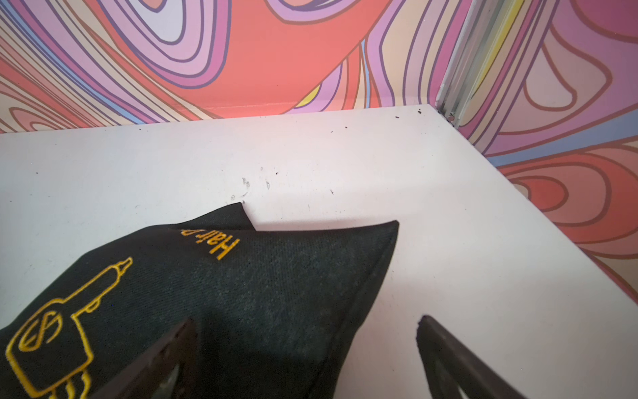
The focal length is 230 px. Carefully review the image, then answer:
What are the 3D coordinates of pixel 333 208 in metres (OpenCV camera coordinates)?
(0.015, 0.009, 0.239)

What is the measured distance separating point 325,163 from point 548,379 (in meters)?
0.25

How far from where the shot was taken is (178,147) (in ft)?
1.03

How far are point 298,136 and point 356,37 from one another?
0.565 ft

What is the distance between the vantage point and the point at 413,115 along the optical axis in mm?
380

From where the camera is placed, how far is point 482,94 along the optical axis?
37.3 centimetres

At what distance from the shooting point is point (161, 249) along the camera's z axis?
0.569 ft

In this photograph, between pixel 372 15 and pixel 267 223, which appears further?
pixel 372 15

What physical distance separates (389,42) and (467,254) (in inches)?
12.52

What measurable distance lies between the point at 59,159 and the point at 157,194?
7.21 inches

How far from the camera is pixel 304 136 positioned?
0.34 metres

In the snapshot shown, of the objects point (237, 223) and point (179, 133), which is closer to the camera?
point (237, 223)

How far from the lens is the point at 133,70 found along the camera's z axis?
34.1 centimetres

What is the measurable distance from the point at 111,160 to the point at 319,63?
330 millimetres

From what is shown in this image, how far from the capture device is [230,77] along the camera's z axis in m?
0.37

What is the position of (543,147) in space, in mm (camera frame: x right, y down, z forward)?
(274, -59, 291)

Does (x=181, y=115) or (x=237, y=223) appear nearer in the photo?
(x=237, y=223)

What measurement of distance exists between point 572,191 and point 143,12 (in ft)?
1.88

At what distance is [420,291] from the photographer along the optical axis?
0.18m

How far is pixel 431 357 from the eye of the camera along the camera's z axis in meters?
0.09

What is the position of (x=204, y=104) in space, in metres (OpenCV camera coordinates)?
(-0.201, -0.155, 0.386)

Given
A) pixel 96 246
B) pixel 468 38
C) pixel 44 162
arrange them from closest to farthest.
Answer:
1. pixel 96 246
2. pixel 44 162
3. pixel 468 38

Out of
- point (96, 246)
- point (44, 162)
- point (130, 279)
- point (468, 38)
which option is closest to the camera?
point (130, 279)
